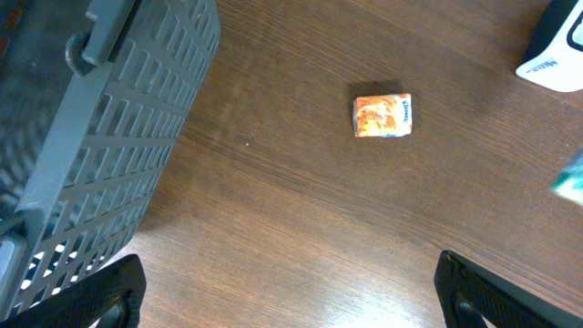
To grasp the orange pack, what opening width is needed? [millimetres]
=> 78
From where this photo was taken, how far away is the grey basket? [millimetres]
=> 209
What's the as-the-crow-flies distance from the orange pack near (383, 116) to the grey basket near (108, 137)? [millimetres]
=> 317
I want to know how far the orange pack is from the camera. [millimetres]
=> 395
